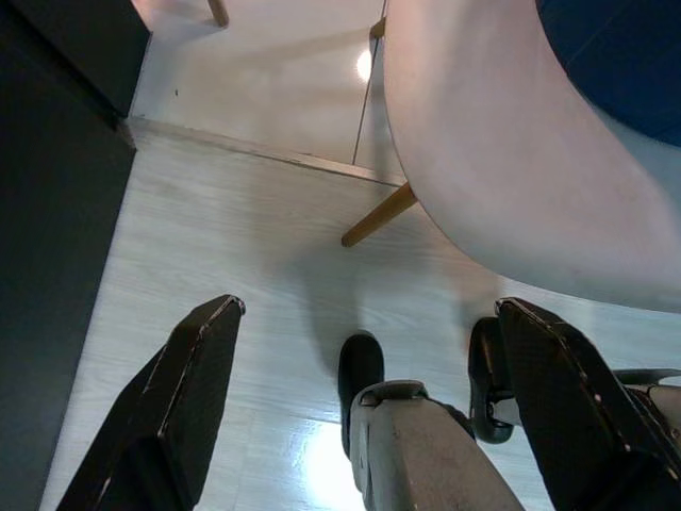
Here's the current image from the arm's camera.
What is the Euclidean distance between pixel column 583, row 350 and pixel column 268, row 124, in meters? around 0.635 m
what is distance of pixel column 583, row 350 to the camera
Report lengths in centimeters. around 8.3 cm
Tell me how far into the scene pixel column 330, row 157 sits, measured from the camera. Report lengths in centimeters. around 65.6 cm
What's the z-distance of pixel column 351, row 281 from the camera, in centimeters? around 63.6 cm
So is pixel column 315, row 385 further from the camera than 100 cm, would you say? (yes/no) no
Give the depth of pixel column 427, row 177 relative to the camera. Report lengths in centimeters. around 27.5 cm
